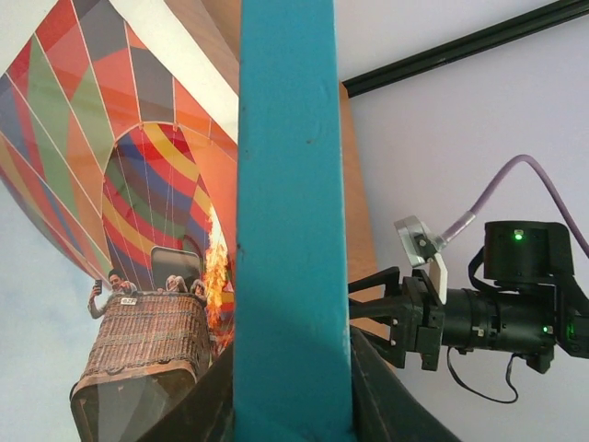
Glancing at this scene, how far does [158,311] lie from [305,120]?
17.0 centimetres

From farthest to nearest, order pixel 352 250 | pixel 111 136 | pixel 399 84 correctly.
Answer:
pixel 399 84 > pixel 352 250 > pixel 111 136

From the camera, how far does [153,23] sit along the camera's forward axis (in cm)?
25.3

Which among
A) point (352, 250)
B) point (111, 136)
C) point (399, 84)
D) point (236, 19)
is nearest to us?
point (111, 136)

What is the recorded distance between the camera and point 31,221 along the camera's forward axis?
0.156 m

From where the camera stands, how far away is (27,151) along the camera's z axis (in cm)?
15.9

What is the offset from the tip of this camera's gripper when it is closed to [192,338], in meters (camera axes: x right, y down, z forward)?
(-0.064, 0.039, 0.132)

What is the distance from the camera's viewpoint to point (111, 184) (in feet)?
0.642

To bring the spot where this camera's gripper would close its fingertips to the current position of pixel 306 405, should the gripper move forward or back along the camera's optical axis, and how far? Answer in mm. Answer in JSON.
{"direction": "back", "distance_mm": 30}

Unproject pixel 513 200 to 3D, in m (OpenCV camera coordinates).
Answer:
(0.403, -0.040, 0.649)

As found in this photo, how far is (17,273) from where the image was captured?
0.147 m

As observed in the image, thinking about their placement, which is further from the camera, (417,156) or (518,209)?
(417,156)

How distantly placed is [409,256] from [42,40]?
303 mm

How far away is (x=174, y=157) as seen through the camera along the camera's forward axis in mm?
244

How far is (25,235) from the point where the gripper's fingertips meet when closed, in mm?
132

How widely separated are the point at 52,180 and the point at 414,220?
28.6 centimetres

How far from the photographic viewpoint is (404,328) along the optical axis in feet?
1.032

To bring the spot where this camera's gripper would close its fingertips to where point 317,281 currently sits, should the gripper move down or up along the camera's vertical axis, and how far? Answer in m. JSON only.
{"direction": "up", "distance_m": 0.024}

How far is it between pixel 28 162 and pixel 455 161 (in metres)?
0.699

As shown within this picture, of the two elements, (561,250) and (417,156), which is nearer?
(561,250)

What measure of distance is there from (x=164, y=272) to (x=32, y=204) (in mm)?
80

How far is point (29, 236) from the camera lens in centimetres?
15.4

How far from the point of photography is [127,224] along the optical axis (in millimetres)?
200

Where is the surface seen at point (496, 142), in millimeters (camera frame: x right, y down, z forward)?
(385, -150, 671)

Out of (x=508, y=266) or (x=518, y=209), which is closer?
(x=508, y=266)

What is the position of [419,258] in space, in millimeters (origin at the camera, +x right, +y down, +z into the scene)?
(116, 33, 326)

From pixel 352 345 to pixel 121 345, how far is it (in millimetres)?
148
